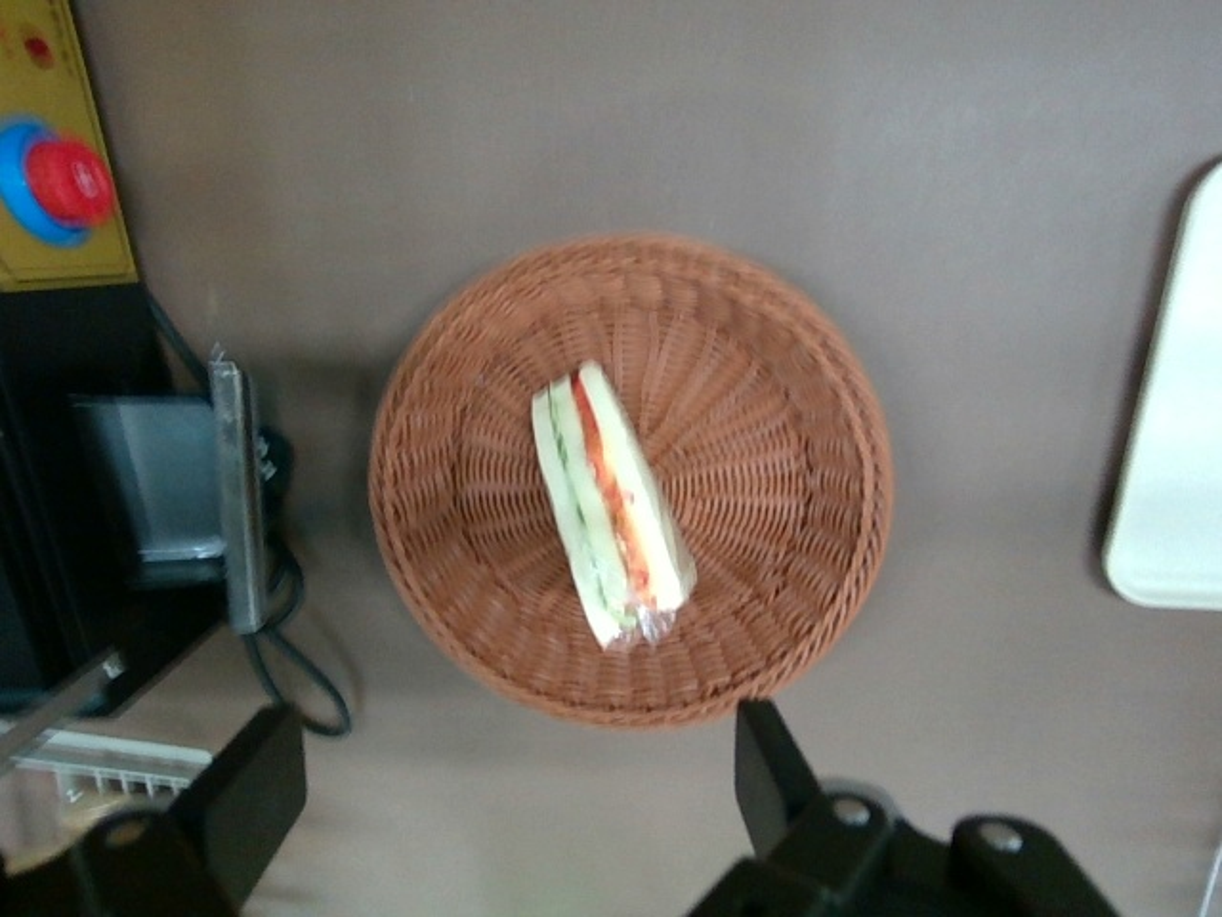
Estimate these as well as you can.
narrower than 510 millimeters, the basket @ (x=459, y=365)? Yep.
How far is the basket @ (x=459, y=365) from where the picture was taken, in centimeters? 41.7 centimeters.
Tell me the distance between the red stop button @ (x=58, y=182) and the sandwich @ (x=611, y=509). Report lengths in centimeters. 31.5 centimeters.
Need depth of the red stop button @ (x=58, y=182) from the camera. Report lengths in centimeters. 36.1 centimeters.
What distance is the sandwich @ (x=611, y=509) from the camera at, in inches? 14.8 inches.
